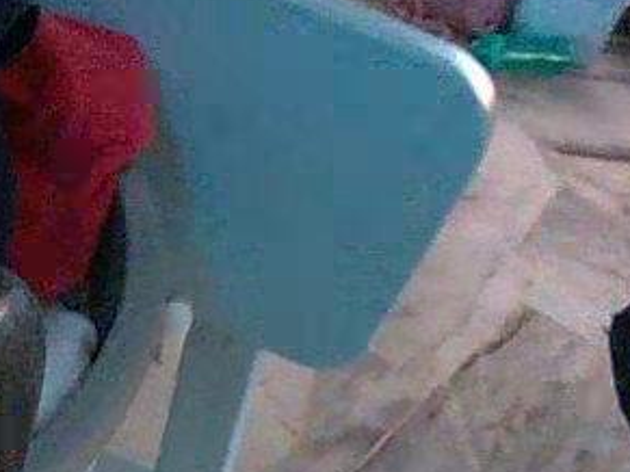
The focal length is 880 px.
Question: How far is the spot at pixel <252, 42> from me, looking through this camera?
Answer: 0.392 m

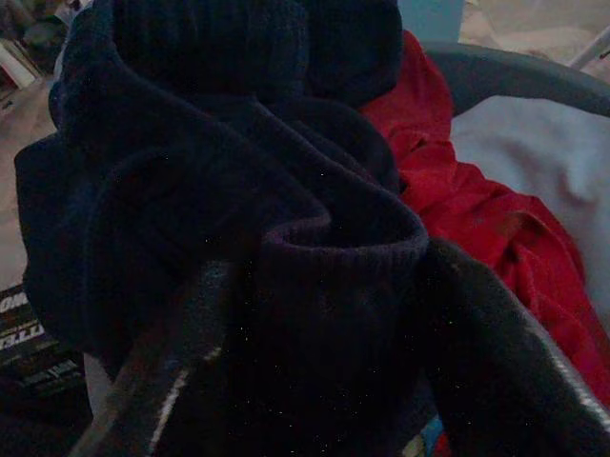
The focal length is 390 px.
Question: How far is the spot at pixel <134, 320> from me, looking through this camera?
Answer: 0.111 m

